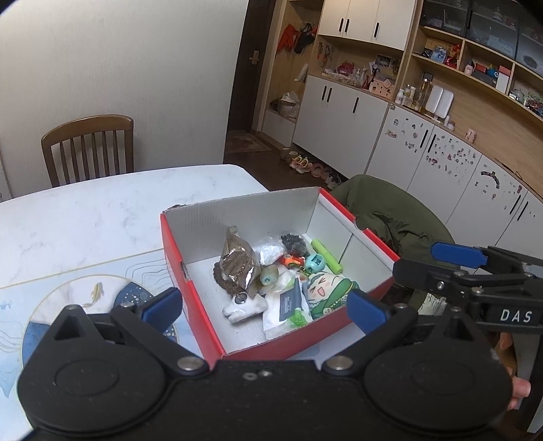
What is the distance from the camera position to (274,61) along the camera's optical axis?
248.7 centimetres

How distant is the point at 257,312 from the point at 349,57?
2681mm

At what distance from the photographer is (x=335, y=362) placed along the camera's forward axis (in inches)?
2.34

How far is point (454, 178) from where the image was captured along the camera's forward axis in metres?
1.332

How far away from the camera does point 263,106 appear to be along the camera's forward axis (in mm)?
2863

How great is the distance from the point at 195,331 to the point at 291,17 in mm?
3246

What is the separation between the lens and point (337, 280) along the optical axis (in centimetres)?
31.1

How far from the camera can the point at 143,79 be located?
91.9cm

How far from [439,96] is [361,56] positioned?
0.924m

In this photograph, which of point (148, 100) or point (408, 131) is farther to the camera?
point (408, 131)

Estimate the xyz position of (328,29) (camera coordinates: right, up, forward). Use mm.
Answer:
(580, 1905, 1762)

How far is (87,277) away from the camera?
32.0cm

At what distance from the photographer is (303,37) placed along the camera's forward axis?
231.5 cm

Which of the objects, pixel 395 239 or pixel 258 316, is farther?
pixel 395 239

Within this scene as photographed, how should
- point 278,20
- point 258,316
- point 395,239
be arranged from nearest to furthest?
point 258,316 → point 395,239 → point 278,20

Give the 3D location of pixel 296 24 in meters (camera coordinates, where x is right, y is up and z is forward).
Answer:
(0.348, 2.440, 2.237)

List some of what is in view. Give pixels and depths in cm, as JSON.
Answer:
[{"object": "brown foil packet", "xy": [238, 265], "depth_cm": 33.8}, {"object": "green jacket", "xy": [394, 217], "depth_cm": 70.6}, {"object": "green-haired plush", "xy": [328, 288], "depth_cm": 30.9}, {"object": "red cardboard box", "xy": [200, 305], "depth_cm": 21.6}, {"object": "white plush", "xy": [243, 307], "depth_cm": 31.8}, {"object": "teal egg-shaped toy", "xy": [315, 261], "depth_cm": 37.6}]

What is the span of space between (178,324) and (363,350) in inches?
11.60
